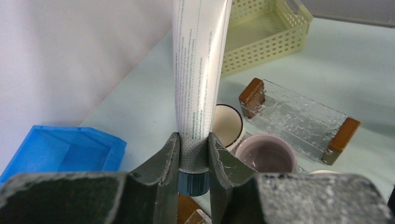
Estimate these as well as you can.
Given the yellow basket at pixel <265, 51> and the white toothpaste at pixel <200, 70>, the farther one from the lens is the yellow basket.
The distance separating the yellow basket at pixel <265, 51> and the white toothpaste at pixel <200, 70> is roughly forty-one centimetres.
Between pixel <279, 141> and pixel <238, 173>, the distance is twenty-seven centimetres.
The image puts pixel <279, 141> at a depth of thirty-two centimetres.
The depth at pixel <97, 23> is fifty-seven centimetres.
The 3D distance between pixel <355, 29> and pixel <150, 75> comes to fifty-seven centimetres.
